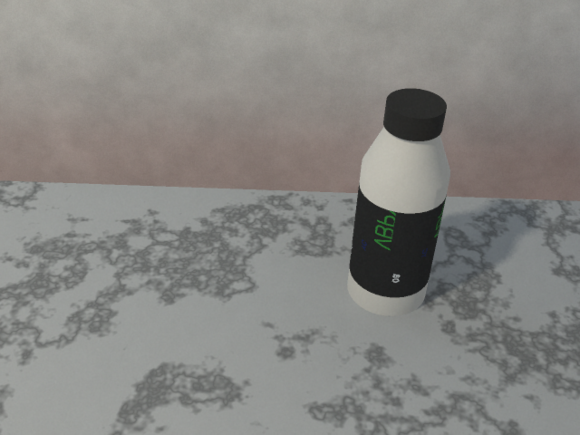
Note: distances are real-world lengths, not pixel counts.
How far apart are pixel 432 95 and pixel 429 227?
0.07 meters

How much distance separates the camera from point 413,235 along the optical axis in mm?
397

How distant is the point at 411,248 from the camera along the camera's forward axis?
1.323 feet

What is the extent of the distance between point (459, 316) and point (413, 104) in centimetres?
13.5

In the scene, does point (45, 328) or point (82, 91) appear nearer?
point (45, 328)

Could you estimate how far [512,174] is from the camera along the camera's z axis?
612mm

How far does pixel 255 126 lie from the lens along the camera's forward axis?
0.58 meters

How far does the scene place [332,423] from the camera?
0.38 meters

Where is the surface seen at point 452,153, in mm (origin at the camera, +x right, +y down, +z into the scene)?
(130, -51, 599)

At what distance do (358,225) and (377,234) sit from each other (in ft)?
0.05

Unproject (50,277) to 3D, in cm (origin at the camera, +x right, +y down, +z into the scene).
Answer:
(-14.3, 3.6, 44.9)

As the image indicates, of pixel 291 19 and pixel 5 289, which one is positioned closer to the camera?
pixel 5 289

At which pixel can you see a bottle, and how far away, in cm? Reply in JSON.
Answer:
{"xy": [400, 206], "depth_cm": 38.5}

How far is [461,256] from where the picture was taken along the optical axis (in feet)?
1.57

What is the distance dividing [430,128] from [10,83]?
1.133ft

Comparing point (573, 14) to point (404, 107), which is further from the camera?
point (573, 14)

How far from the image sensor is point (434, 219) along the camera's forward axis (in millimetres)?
398

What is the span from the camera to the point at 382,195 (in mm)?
386
